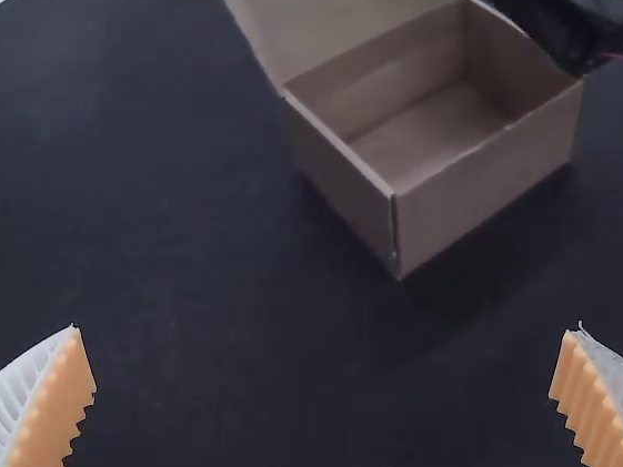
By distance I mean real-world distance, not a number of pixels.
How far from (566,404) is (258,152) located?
1.281 ft

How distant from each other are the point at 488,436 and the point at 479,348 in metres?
0.058

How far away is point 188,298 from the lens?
41.9 cm

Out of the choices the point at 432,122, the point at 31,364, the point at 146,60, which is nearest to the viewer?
the point at 31,364

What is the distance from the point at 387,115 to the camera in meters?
0.480

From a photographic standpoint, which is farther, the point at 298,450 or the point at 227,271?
the point at 227,271

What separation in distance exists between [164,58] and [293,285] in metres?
0.312

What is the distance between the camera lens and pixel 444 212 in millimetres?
374

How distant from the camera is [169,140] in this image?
1.688 ft

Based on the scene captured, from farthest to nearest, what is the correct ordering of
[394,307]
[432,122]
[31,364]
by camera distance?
[432,122] → [394,307] → [31,364]

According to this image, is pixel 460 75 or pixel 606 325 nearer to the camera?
pixel 606 325

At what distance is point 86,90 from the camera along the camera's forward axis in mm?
586

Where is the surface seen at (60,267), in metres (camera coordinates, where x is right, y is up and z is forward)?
(-0.202, -0.027, 0.455)

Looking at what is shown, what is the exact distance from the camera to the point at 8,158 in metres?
0.549

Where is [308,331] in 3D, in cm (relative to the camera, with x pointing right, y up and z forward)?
(-0.2, -6.3, 39.0)

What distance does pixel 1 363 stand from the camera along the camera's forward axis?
16.20 inches

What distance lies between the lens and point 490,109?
476mm

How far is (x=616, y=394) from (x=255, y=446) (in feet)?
0.923

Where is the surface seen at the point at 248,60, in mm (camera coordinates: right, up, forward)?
(-61, 165, 563)

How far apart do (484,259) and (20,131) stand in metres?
0.474

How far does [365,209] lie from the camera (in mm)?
376

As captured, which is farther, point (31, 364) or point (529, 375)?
point (529, 375)

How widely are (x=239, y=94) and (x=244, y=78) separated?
0.076ft
